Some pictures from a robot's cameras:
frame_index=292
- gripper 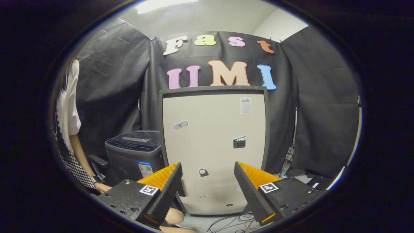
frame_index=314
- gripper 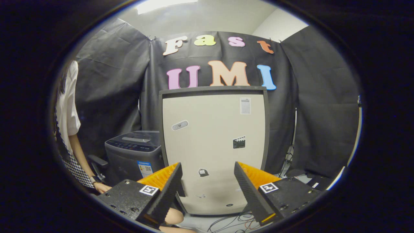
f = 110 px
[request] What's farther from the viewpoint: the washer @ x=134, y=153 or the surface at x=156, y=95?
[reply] surface at x=156, y=95
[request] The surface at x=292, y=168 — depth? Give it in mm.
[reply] 665
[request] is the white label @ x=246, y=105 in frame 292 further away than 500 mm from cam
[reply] nope
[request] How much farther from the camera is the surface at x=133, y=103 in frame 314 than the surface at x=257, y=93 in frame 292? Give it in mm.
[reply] 495
